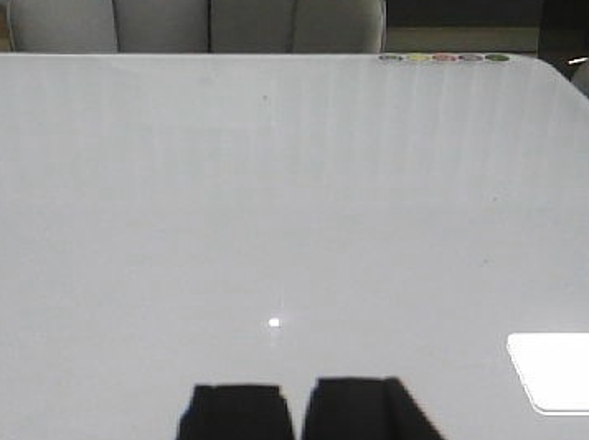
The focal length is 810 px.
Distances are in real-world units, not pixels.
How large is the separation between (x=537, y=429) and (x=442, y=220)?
201 mm

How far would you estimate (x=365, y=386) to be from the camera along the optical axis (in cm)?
11.6

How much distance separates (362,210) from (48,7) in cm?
65.1

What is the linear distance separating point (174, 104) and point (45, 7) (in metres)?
0.402

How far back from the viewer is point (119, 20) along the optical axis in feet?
3.624

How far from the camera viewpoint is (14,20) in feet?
3.364

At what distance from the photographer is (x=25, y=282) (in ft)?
1.543

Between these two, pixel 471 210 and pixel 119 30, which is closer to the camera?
pixel 471 210

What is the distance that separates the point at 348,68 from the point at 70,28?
42.7 centimetres

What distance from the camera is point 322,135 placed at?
680mm

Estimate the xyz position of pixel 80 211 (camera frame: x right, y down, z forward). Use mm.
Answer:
(-146, -6, 549)

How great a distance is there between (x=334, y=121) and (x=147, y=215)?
0.741 feet

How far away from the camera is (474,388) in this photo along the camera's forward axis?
0.405 meters

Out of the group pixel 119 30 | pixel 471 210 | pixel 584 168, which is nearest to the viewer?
pixel 471 210

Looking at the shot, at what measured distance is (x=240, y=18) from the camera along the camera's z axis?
3.688 feet

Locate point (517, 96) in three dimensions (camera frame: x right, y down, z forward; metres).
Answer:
(0.211, -0.117, 0.777)

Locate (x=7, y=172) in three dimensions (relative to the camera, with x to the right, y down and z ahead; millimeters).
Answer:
(-213, -35, 600)

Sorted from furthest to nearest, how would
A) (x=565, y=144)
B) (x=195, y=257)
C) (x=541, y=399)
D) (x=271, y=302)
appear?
(x=565, y=144)
(x=195, y=257)
(x=271, y=302)
(x=541, y=399)

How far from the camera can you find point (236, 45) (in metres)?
1.136

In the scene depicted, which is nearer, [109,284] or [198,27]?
[109,284]

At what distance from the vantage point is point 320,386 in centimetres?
11.6

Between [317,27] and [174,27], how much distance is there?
208 mm

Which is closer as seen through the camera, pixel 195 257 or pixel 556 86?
pixel 195 257
